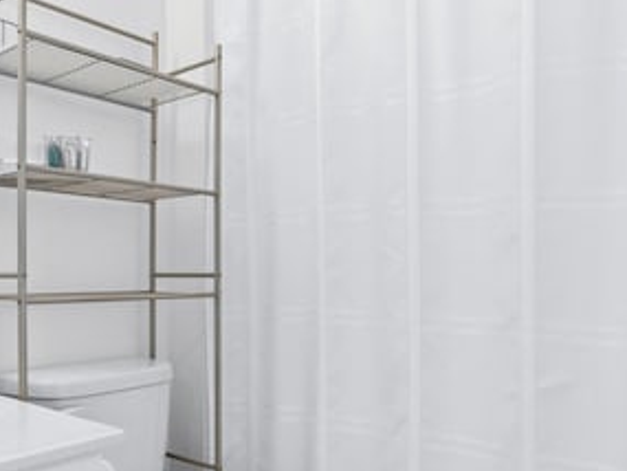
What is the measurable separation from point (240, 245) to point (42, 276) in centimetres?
50

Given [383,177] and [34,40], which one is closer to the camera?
[34,40]

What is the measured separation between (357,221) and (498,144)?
1.02ft

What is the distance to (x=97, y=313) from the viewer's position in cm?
155

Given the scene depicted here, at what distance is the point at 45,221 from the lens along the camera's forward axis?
4.71ft

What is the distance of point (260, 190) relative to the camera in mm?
1629

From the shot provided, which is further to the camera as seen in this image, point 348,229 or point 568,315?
point 348,229

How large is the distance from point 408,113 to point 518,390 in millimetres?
579

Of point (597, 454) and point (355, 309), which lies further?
point (355, 309)

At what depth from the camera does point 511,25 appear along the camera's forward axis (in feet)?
4.44

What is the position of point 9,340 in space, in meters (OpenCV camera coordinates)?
(-0.67, 0.23, 1.32)

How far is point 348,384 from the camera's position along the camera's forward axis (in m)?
1.45

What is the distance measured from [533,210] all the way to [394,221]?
0.26 metres

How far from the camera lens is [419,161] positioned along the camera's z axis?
1.41 meters

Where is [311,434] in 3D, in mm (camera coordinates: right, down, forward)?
(-11, 466, 1507)

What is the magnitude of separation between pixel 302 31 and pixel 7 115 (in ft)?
2.34

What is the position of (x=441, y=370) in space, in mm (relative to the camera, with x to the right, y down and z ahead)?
(239, 273, 1355)

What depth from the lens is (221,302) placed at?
161 centimetres

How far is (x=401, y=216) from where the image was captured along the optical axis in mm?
1423

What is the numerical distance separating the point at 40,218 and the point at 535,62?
3.46ft

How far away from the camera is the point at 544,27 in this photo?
1.31 m
